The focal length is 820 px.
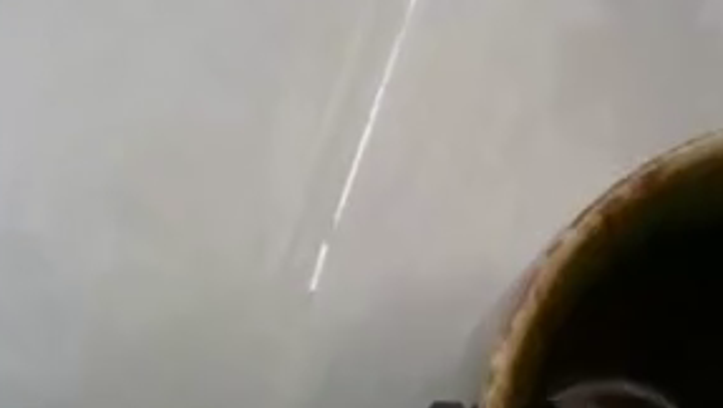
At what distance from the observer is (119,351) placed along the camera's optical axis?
243mm

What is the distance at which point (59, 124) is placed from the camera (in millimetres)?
267

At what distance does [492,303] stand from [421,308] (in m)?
0.021

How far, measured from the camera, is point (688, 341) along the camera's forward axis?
0.558ft

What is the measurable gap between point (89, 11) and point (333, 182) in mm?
99

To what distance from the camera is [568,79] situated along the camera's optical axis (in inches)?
10.52

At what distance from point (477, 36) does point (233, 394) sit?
0.138m

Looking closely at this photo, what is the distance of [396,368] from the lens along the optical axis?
0.239 meters

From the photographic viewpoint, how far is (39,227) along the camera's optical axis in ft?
0.840

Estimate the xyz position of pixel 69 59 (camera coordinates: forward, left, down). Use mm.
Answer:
(274, 93, -46)

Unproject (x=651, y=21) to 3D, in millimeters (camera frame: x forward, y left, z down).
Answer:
(273, -96, -60)

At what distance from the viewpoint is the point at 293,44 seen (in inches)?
10.78

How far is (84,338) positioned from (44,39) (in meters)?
0.100

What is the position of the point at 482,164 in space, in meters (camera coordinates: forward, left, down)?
(0.259, -0.038, -0.012)

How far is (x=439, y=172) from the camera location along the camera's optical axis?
0.258 metres

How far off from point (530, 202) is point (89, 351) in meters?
0.141

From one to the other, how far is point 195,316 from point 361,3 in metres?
0.115

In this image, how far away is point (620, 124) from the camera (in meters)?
0.262
